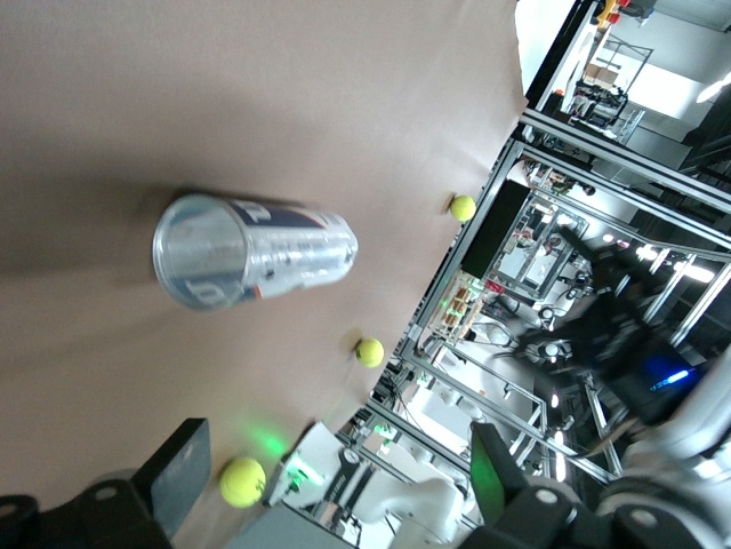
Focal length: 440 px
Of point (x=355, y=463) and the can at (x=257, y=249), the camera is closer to the can at (x=257, y=249).
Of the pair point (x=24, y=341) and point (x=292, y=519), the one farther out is point (x=292, y=519).
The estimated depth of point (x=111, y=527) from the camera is 9.0 cm.
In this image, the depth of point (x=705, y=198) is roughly 132.3 cm.
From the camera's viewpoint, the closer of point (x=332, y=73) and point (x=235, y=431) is point (x=332, y=73).
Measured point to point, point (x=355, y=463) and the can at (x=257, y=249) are 88.5 cm apart.
